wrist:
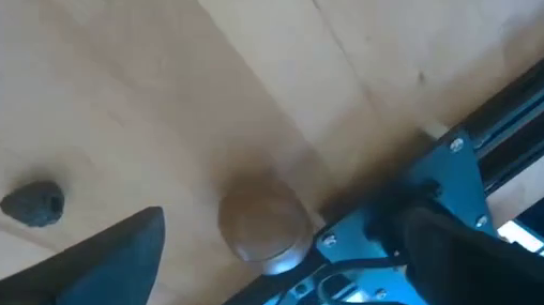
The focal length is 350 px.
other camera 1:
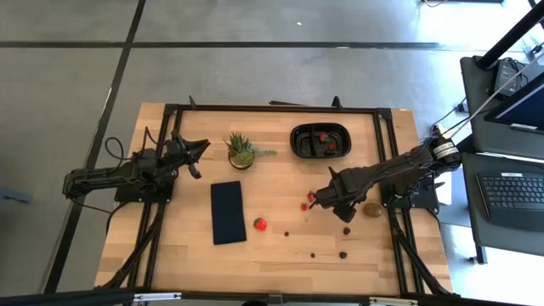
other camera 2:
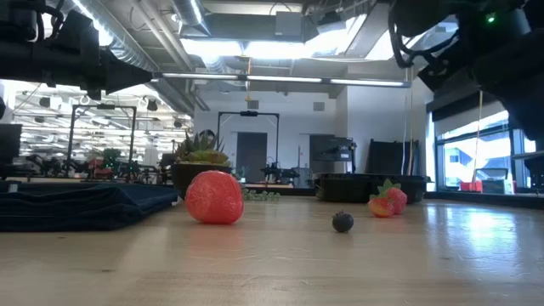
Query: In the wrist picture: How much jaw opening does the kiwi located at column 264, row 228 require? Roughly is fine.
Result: 0.05m
